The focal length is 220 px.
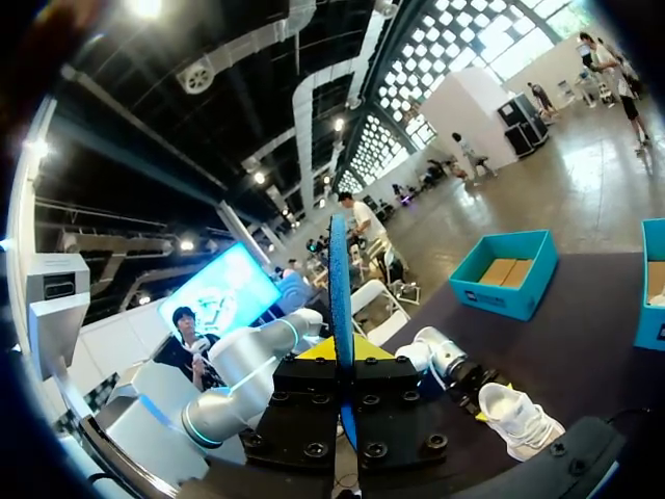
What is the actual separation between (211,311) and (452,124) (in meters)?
6.62

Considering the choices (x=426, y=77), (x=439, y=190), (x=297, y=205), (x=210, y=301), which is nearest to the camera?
(x=210, y=301)

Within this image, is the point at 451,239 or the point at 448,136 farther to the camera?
the point at 448,136

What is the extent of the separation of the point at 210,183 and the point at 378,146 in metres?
5.61

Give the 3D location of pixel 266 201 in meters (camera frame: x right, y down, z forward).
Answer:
(-2.798, -1.894, 7.083)

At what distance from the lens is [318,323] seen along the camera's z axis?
73.9 centimetres

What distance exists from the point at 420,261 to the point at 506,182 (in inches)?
105.49

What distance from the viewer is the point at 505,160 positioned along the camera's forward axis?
4228 millimetres

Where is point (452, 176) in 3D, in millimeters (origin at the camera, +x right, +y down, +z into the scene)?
(3559, -2686, 6446)

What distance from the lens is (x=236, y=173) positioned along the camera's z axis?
5412mm

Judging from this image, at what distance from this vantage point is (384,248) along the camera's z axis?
2736 millimetres

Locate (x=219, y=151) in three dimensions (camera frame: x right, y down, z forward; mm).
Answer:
(-3211, -2634, 4385)

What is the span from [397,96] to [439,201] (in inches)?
148.00

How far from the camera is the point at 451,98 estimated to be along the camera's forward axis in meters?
4.15

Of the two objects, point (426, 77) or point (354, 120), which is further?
point (354, 120)

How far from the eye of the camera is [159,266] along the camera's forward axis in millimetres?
4661

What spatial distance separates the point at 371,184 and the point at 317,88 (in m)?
3.73

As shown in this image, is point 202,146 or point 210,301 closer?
point 210,301

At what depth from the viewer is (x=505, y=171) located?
408.9 cm

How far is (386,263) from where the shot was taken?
2568mm

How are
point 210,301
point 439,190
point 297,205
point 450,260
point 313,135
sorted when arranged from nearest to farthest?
point 210,301, point 450,260, point 313,135, point 439,190, point 297,205

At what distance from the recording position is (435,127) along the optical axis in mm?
5279

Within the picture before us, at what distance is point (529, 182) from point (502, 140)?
206.2 cm
